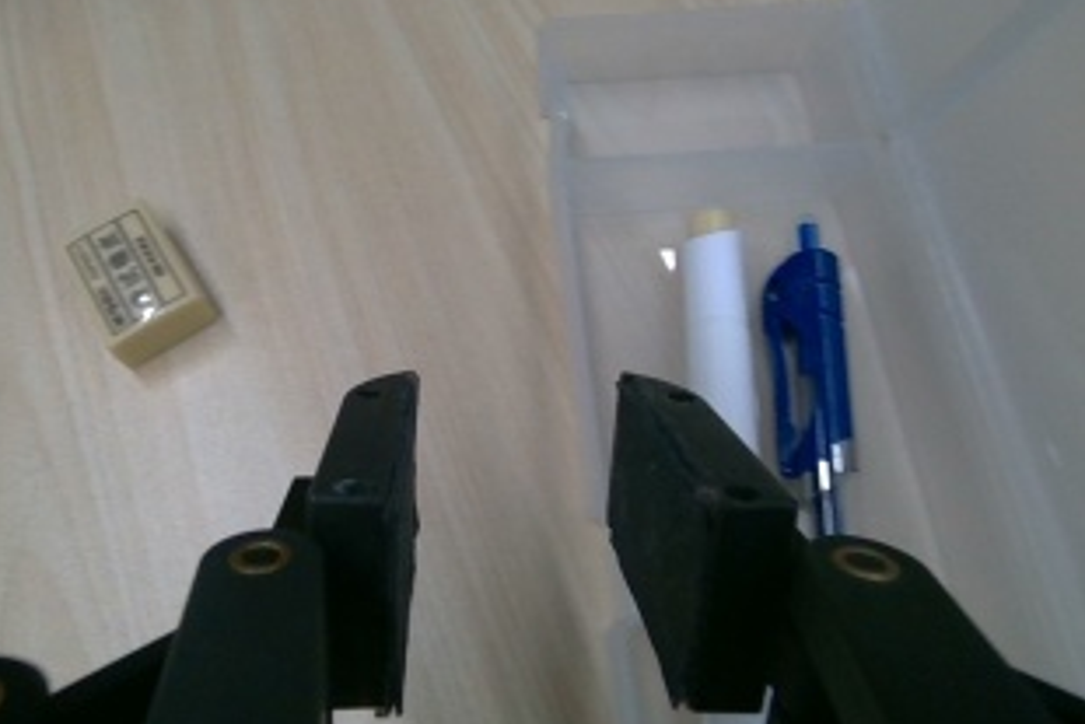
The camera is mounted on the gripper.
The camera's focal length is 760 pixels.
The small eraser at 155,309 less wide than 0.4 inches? No.
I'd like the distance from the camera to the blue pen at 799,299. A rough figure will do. 6 inches.
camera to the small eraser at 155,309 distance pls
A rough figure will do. 6 inches.
